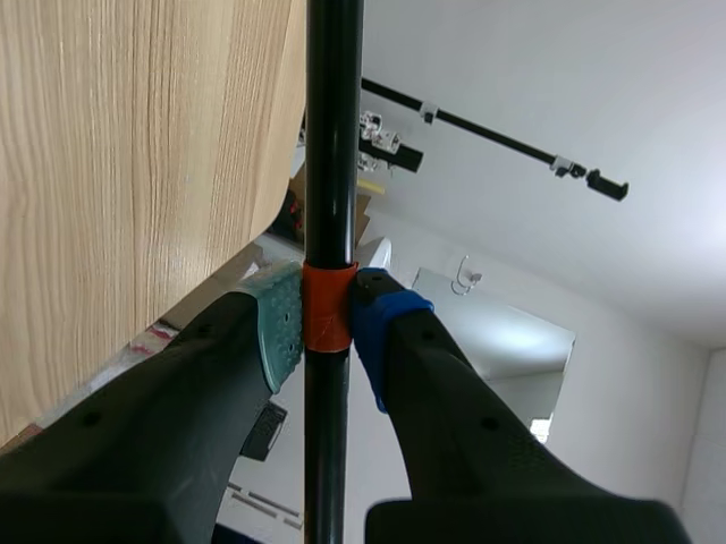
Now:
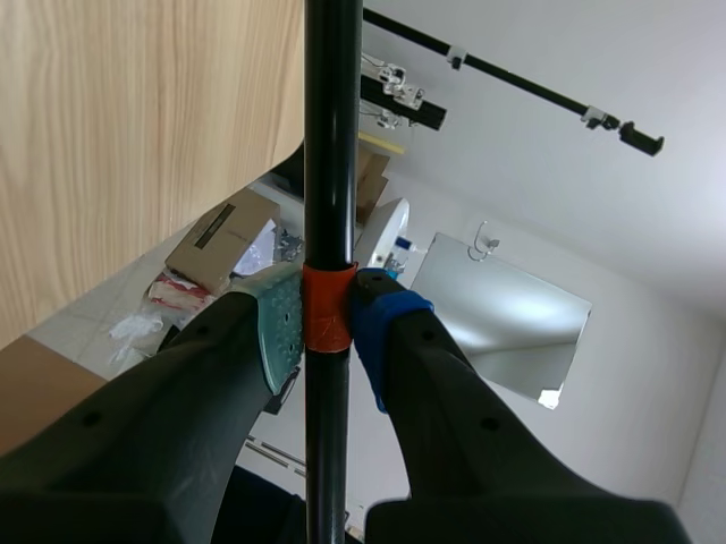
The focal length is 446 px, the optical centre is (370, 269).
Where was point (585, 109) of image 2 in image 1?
[553, 159]
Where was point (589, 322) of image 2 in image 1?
[574, 351]
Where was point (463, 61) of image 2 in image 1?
[435, 116]
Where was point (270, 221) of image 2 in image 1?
[253, 264]
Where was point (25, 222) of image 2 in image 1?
[0, 350]
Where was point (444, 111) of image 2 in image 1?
[420, 154]
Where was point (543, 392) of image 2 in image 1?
[534, 422]
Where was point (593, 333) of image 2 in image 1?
[580, 361]
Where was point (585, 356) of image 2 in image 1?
[573, 386]
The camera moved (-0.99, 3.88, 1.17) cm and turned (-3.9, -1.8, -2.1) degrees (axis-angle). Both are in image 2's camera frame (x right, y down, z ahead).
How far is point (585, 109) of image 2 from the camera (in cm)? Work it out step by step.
In image 1: (553, 159)
Lens distortion: small
Without the rotation = (553, 159) rotated by (3.9, 1.8, 2.1) degrees = (578, 132)
Disparity in y = 132 - 109 = 23 px
Pixels from centre = 132 - 269 = -137 px
Depth = (focal length * move down - pixels from centre * move ahead) / disparity = (446 * 3.88 - (-137) * 1.17) / 23 = (1730.48 - (-160.29)) / 23 = 1890.77 / 23 = 82.2 cm
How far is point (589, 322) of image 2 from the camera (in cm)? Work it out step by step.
In image 1: (574, 351)
Lens distortion: small
Without the rotation = (574, 351) rotated by (3.9, 1.8, 2.1) degrees = (586, 329)
Disparity in y = 329 - 322 = 7 px, too small to triangulate
Estimated depth ≈ 230.2 cm
